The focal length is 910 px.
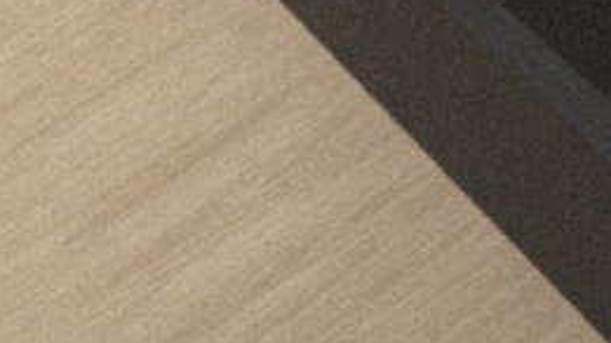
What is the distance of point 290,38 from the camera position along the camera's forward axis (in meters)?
0.563

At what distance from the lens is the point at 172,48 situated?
560mm

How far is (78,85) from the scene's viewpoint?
1.797 feet

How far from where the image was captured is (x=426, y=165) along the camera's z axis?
1.721 ft

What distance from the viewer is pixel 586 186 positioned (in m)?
0.412

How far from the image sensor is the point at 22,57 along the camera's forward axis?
557mm

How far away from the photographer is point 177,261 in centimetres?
49.6

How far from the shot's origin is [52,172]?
521 millimetres
